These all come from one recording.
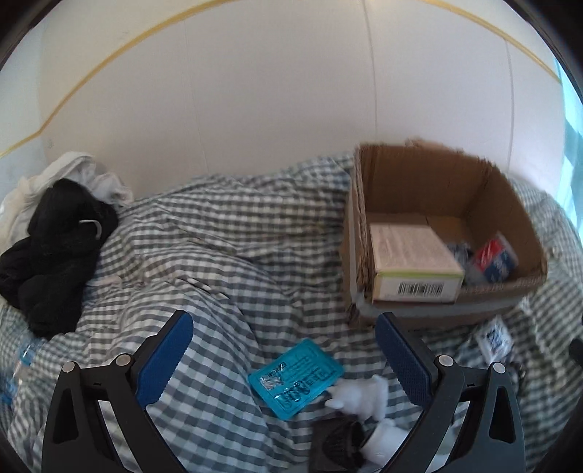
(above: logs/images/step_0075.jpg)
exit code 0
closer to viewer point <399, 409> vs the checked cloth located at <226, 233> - point <399, 409>
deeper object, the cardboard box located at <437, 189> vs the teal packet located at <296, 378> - the cardboard box
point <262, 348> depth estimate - 27 cm
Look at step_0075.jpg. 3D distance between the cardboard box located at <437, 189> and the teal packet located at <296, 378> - 37 cm
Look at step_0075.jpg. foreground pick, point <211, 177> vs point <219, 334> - point <219, 334>
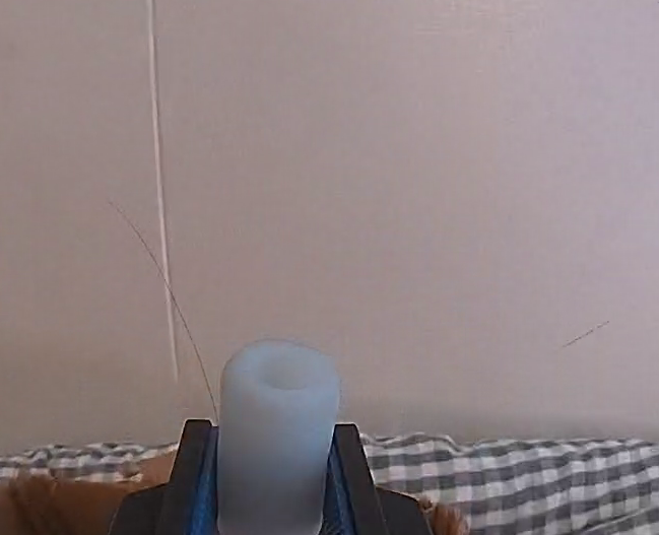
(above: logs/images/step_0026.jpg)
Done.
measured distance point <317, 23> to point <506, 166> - 15 cm
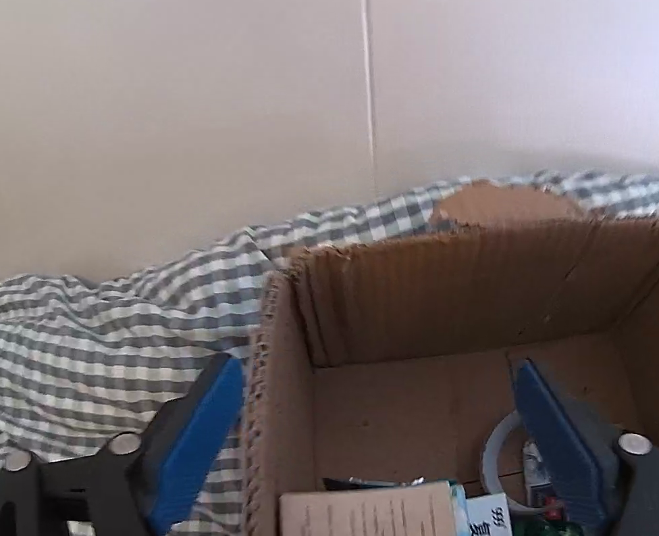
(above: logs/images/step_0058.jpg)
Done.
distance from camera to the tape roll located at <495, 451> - 26 cm
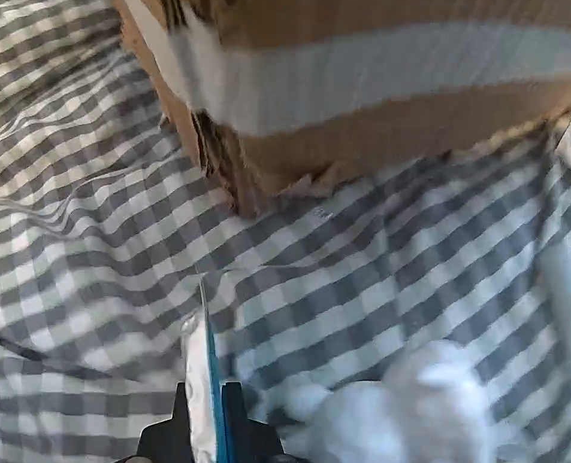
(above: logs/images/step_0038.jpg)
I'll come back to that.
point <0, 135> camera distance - 19 cm
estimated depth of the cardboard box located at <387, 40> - 7 cm
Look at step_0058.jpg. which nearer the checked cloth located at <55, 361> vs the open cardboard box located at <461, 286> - the open cardboard box
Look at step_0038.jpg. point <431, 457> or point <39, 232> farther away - point <39, 232>
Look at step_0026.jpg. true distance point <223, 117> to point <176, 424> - 24 cm
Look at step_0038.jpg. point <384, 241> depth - 16 cm
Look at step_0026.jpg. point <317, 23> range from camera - 39 cm
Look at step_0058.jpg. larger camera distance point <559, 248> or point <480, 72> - point <480, 72>
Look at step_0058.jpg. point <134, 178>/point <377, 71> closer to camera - point <377, 71>
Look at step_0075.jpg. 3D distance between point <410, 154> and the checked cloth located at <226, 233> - 33 cm
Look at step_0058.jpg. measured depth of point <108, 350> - 29 cm
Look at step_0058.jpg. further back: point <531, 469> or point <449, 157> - point <449, 157>
